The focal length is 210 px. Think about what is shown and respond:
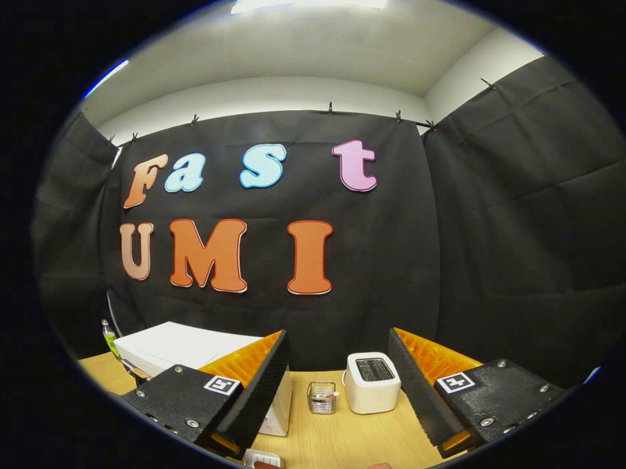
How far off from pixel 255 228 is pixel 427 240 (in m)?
0.699

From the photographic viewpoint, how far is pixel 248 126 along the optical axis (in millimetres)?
858

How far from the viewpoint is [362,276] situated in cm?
75.0

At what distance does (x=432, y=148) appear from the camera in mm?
902

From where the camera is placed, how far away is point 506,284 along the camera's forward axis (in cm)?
45.4

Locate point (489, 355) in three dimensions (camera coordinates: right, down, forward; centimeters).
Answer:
(61.4, 49.8, 41.5)

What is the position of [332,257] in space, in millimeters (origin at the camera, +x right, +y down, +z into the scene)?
(72, 97, 758)

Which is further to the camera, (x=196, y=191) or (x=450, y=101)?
(x=450, y=101)

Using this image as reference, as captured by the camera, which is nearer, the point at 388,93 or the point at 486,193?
the point at 486,193

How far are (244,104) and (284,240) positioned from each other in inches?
52.87

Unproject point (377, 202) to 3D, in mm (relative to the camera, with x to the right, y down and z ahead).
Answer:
(260, -151, 812)

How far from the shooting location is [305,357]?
682 mm

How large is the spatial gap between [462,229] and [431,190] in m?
0.258

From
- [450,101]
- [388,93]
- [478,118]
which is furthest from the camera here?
[388,93]

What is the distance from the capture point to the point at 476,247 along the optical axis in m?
0.622

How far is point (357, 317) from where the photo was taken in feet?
2.360

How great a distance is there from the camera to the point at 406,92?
154.6cm

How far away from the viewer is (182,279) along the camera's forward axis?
0.720 m

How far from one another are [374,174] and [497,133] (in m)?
0.608

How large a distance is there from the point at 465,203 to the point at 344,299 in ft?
2.220

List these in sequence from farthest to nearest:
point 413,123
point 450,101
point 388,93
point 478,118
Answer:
point 388,93
point 450,101
point 413,123
point 478,118

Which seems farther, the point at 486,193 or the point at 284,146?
the point at 284,146

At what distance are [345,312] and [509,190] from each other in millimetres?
816
